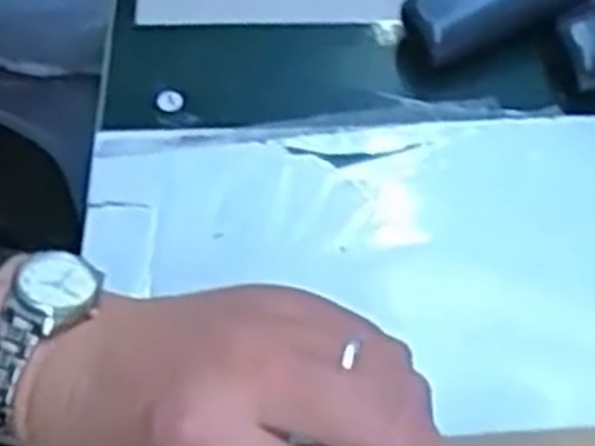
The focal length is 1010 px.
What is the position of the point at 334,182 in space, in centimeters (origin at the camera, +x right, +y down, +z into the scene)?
(1.8, -1.8, 45.3)

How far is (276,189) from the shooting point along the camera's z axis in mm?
451

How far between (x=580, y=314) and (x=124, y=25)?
25.4cm

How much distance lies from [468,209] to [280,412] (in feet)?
0.599

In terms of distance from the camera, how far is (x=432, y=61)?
1.532 ft

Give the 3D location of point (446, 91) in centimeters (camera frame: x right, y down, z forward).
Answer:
(7.1, -6.2, 46.9)

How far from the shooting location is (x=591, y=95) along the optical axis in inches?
18.16

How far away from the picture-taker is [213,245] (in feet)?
1.444

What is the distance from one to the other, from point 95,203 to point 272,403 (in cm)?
18.5

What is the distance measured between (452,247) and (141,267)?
13.2 centimetres

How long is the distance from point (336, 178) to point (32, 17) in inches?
14.56

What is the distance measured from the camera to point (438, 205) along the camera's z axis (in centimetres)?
44.8

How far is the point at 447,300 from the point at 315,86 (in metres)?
0.122

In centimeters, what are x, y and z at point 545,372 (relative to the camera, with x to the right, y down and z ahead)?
(10.2, 6.0, 40.8)

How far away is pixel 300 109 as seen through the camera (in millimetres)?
468

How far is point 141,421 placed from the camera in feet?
0.990

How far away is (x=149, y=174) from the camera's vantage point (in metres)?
0.454

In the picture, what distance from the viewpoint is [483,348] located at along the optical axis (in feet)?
1.357
